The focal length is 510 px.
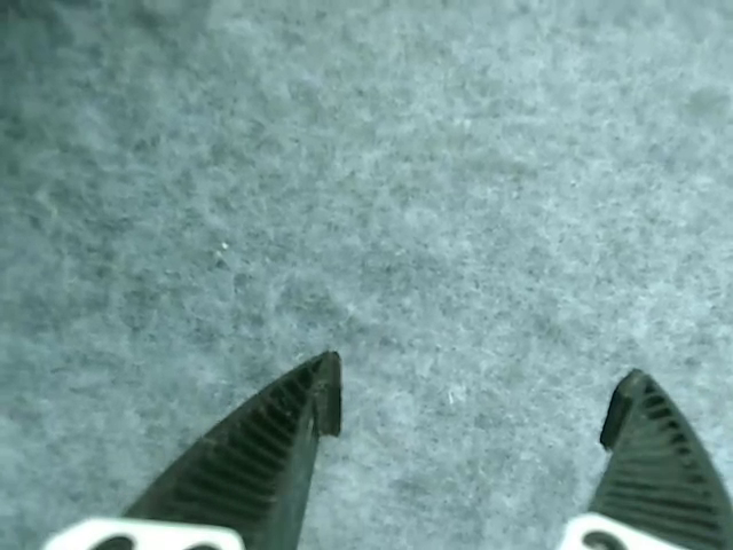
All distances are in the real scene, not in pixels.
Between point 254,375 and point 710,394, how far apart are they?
0.402ft

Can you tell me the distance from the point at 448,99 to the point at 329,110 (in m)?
0.031

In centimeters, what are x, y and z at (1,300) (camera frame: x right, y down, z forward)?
(-9.0, 0.6, 12.3)

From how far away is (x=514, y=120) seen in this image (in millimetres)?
135

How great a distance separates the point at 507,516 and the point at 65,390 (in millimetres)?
116

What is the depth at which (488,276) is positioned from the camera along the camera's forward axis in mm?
135

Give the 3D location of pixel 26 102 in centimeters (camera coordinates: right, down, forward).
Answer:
(-8.4, -4.1, 12.3)

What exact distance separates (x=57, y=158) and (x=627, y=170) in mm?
144

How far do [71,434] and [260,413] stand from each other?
59 millimetres

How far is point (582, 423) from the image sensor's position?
0.138 metres

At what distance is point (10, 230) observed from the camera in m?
0.123

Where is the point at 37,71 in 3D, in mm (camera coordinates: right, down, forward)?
(-82, -49, 123)

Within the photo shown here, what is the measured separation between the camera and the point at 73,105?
12.4 centimetres

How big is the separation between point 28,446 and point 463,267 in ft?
0.377

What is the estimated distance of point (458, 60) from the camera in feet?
0.438

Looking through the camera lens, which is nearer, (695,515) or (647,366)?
(695,515)

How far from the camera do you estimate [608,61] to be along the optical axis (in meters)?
0.138

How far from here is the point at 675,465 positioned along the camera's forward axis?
0.282 ft

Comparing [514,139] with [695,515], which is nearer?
[695,515]

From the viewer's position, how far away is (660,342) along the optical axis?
5.52 inches
